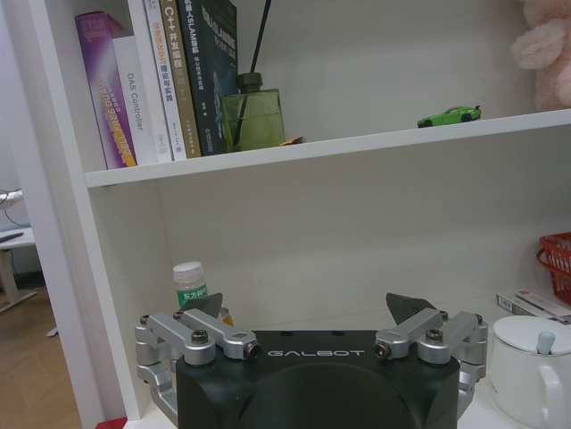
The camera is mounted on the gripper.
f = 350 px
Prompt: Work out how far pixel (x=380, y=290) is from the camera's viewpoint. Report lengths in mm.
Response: Pixel (x=380, y=290) sits about 712 mm away.

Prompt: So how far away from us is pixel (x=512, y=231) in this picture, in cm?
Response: Approximately 69.4 cm.

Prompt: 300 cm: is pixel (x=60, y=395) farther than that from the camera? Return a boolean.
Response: false

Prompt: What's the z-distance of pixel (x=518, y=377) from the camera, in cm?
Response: I'd estimate 38.8 cm.

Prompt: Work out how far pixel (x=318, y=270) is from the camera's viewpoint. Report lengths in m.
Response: 0.703 m or so.

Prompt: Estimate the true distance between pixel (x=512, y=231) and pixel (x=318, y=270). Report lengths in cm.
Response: It comes to 39.4 cm.

